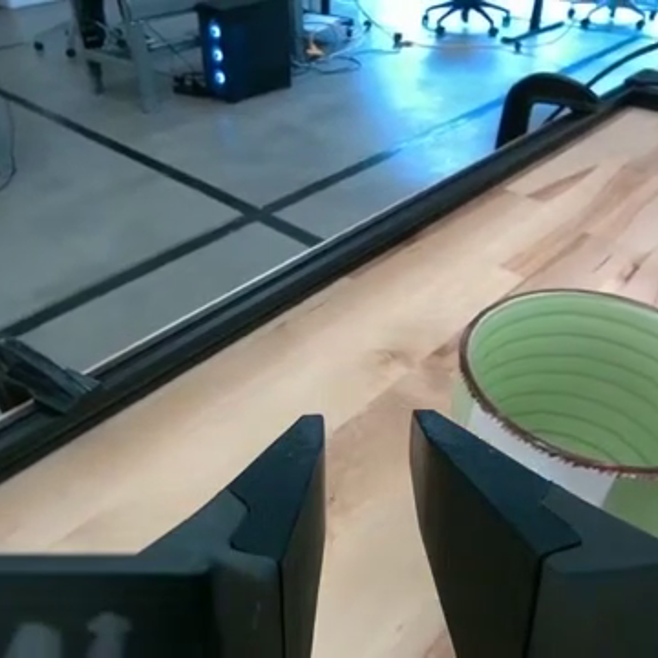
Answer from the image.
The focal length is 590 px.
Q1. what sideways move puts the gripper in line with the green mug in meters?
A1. right by 0.103

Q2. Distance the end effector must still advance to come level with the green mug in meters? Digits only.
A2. 0.111

